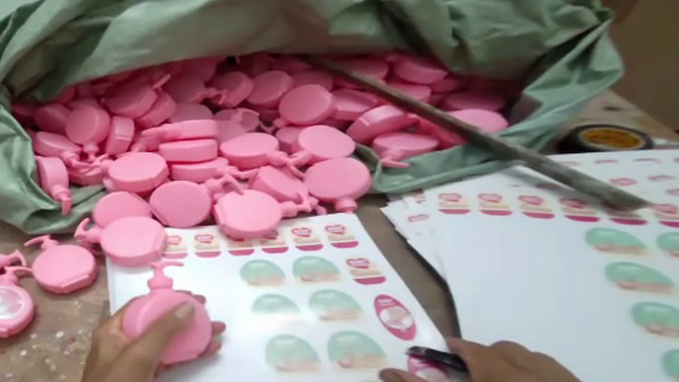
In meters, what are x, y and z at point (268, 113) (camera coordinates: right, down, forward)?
(-0.093, -0.147, 0.609)

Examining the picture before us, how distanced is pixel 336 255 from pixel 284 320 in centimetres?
10.5

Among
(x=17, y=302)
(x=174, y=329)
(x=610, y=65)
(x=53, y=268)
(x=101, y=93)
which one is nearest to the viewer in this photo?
(x=174, y=329)

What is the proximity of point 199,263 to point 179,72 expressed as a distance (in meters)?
0.390

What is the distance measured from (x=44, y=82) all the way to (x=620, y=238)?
62.4 centimetres

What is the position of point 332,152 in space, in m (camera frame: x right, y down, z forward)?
(-0.010, -0.058, 0.522)

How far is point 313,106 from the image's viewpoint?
1.906 feet

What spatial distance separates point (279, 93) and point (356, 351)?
16.89 inches

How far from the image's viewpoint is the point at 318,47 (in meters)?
0.557

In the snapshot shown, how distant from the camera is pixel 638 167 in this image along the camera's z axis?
621 millimetres

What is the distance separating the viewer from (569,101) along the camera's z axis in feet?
1.938

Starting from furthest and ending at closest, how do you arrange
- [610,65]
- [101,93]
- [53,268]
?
[610,65] > [101,93] > [53,268]

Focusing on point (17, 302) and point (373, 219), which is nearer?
point (17, 302)

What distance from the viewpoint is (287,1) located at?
0.465 meters

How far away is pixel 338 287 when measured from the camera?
396 mm

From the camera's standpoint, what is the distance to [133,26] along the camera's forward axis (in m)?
0.384

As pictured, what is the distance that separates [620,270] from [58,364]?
491 mm

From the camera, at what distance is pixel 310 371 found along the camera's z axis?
0.326 meters

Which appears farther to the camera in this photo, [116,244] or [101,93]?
[101,93]

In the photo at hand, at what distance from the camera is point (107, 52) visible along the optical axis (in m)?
0.385

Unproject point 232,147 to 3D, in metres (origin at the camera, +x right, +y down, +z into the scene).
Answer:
(-0.116, -0.072, 0.490)

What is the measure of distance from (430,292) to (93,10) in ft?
1.616
